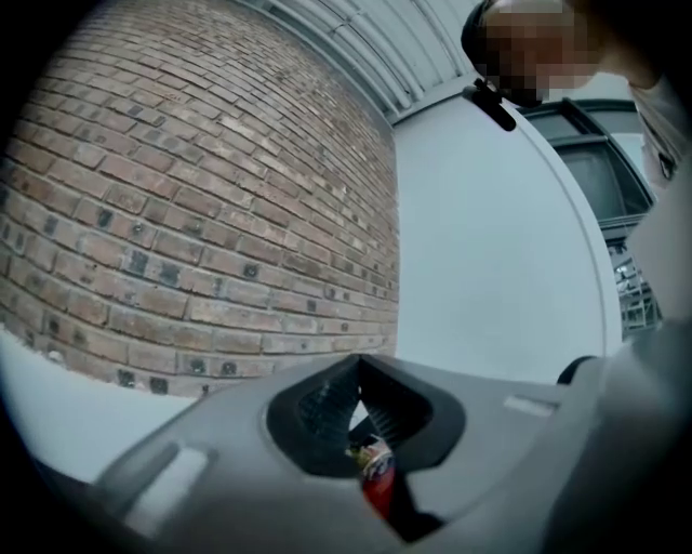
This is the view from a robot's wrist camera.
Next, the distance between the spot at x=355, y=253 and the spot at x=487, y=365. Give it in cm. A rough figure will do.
Roughly 77 cm.
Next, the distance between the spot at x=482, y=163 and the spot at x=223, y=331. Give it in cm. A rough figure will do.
Roughly 146 cm.
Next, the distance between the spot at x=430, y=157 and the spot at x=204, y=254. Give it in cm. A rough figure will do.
Roughly 144 cm.
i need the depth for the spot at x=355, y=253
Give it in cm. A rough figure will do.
Looks like 66 cm.
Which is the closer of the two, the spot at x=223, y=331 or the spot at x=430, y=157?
the spot at x=223, y=331
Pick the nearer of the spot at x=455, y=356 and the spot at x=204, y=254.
The closer one is the spot at x=204, y=254.
